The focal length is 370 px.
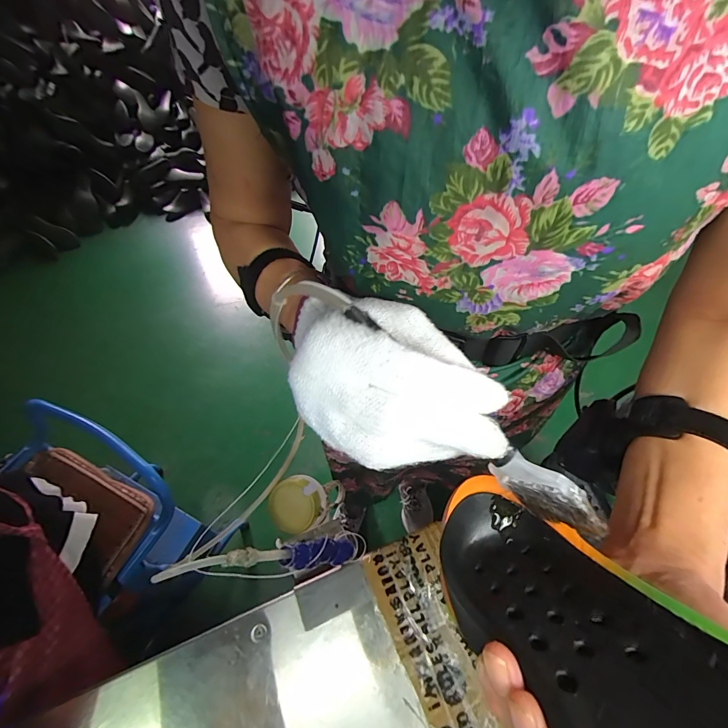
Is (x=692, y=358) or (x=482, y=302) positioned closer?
(x=482, y=302)

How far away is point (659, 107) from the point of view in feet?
0.436

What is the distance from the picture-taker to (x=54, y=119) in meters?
1.582

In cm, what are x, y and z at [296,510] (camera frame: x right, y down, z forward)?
(-9.4, 20.5, 51.5)

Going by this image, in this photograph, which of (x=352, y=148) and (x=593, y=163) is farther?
(x=352, y=148)

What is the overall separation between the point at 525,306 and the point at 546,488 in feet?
0.335

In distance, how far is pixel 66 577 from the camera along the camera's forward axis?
0.543 meters

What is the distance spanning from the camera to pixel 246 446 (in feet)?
4.319

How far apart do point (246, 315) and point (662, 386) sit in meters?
1.608

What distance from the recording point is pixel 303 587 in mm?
452

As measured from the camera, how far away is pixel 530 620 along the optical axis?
16.9 centimetres

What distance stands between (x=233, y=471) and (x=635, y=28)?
1322 mm

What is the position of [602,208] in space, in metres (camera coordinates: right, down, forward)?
(0.104, -0.068, 0.160)

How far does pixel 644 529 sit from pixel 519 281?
15.4 centimetres

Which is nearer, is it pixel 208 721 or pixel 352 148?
pixel 352 148

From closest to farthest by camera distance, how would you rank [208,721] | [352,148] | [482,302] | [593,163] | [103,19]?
[593,163] → [352,148] → [482,302] → [208,721] → [103,19]

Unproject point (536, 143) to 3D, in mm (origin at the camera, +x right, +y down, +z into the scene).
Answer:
(68, -88, 146)

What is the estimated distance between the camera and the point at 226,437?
1306 millimetres

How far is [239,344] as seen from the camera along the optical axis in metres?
1.612

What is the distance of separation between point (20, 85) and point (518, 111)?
2.236m

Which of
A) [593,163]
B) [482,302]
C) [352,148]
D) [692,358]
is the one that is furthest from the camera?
[692,358]

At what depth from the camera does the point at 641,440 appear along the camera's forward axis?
0.815 feet

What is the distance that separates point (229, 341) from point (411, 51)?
1.574 meters
